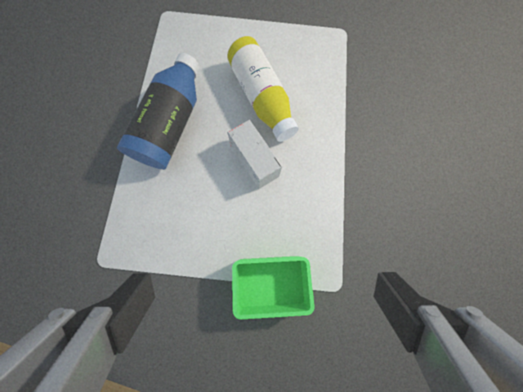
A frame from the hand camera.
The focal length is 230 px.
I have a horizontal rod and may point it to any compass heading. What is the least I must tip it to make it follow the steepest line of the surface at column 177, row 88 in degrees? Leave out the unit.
35
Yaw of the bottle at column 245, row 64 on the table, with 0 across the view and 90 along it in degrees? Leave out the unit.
64
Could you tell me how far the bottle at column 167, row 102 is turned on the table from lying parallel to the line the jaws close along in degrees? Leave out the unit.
72
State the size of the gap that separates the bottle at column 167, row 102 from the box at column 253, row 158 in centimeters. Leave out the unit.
5.8
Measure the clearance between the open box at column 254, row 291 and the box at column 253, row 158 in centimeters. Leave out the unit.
8.5
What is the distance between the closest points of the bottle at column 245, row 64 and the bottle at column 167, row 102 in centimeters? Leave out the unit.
4.0
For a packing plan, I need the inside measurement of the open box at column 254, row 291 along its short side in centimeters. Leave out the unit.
4.9
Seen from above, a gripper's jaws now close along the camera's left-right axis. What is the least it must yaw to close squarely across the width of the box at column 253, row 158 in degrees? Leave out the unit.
38
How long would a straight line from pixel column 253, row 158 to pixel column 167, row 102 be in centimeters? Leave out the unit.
11.7
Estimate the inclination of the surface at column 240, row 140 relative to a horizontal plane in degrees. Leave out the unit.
1
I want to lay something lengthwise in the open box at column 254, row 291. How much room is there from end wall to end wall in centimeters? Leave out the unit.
7.4
